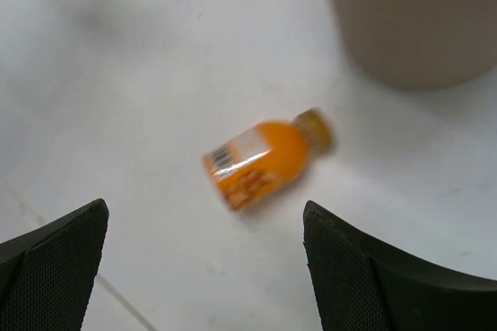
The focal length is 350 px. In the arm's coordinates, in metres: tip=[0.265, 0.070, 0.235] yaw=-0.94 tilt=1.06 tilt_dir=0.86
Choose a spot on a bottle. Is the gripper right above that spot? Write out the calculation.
Bottle: at (265, 157)
Going straight down, the gripper lands at: (296, 213)
Offset right in the picture ≈ -0.014 m
Offset up in the picture ≈ 0.049 m
Picture right, in the arm's axes = (cos(yaw), sin(yaw)) = (cos(-0.94), sin(-0.94)) = (0.590, -0.808)
Picture up, in the arm's axes = (-sin(yaw), cos(yaw)) = (0.808, 0.590)
Move = offset right · picture right + offset up · picture up = -0.014 · (0.590, -0.808) + 0.049 · (0.808, 0.590) = (0.031, 0.040) m
Target = tip + move = (0.265, 0.070) + (0.031, 0.040) = (0.296, 0.110) m
Distance to move = √(0.031² + 0.040²) = 0.051 m
Lined up (within 0.02 m)? 0.051 ≥ 0.02, so no
